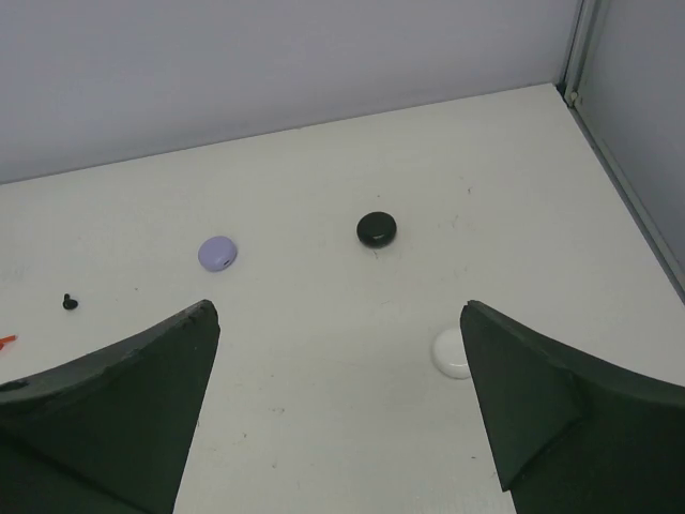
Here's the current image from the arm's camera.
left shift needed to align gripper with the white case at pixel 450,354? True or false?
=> False
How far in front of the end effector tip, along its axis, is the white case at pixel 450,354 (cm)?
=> About 10.2cm along the axis.
